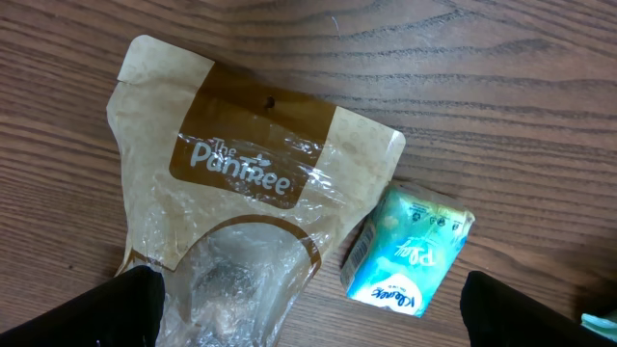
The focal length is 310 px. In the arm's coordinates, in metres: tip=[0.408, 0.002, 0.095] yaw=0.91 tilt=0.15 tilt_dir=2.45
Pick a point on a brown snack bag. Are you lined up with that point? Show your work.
Brown snack bag: pixel (257, 165)
Spot straight below the gripper: (307, 191)
Gap right in the picture ~ -0.026 m
Gap up in the picture ~ 0.015 m
Picture right, in the arm's axes = (cos(yaw), sin(yaw)) = (cos(0.91), sin(0.91)) = (0.614, 0.790)
Picture up, in the arm's axes = (-sin(yaw), cos(yaw)) = (-0.790, 0.614)
Move = gap right * picture right + gap up * picture up = -0.026 * (0.614, 0.790) + 0.015 * (-0.790, 0.614) = (-0.028, -0.011) m
Goal = tip + move = (0.408, 0.002) + (-0.028, -0.011) = (0.380, -0.009) m
Distance to move = sqrt((-0.028)**2 + (-0.011)**2) = 0.030 m
Lined up (within 0.02 m)? 0.030 >= 0.02, so no
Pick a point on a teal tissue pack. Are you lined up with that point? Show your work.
Teal tissue pack: pixel (418, 223)
Spot straight below the gripper: (307, 191)
Gap right in the picture ~ 0.061 m
Gap up in the picture ~ -0.015 m
Picture right, in the arm's axes = (cos(yaw), sin(yaw)) = (cos(0.91), sin(0.91)) = (0.614, 0.790)
Picture up, in the arm's axes = (-sin(yaw), cos(yaw)) = (-0.790, 0.614)
Move = gap right * picture right + gap up * picture up = 0.061 * (0.614, 0.790) + (-0.015) * (-0.790, 0.614) = (0.049, 0.039) m
Goal = tip + move = (0.408, 0.002) + (0.049, 0.039) = (0.457, 0.041) m
Distance to move = sqrt(0.049**2 + 0.039**2) = 0.063 m
Lined up (within 0.02 m)? 0.063 >= 0.02, so no
